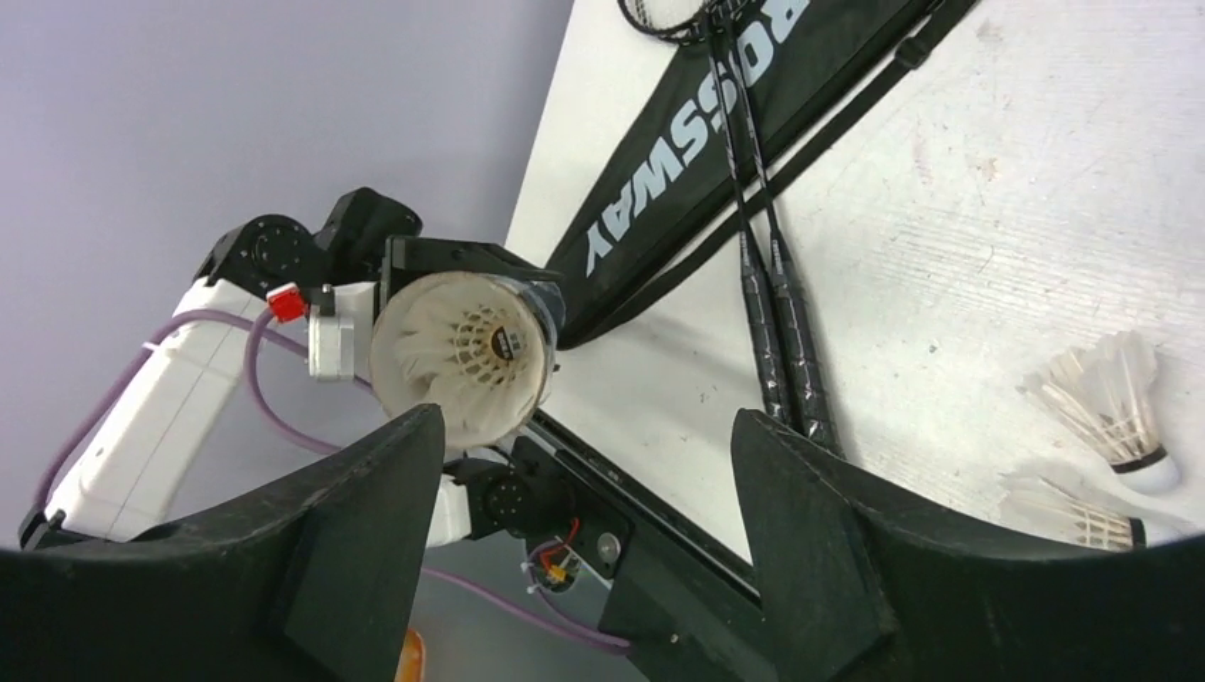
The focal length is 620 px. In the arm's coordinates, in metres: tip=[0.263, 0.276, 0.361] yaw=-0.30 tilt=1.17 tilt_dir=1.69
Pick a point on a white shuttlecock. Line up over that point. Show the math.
White shuttlecock: at (1093, 382)
Where the gripper would land: (970, 418)
Gap right in the image ≈ 0.068 m
Gap up in the image ≈ 0.021 m
Image right, in the arm's axes = (cos(yaw), sin(yaw)) = (cos(-0.30), sin(-0.30)) = (0.955, -0.296)
Image up, in the arm's axes = (-sin(yaw), cos(yaw)) = (0.296, 0.955)
Move = gap right · image right + gap up · image up = 0.068 · (0.955, -0.296) + 0.021 · (0.296, 0.955) = (0.071, 0.000) m
Goal = tip + move = (0.263, 0.276) + (0.071, 0.000) = (0.334, 0.276) m
Length of the move = √(0.071² + 0.000²) = 0.071 m
Lined up before moving (within 0.02 m)? 0.071 ≥ 0.02, so no
